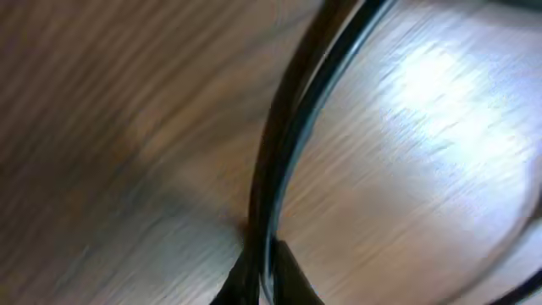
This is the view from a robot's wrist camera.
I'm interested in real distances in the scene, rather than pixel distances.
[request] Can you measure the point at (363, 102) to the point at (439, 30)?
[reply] 1.1 inches or so.
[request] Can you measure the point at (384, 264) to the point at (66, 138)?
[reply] 5.0 inches or so.
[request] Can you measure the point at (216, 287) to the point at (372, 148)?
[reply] 3.1 inches or so.
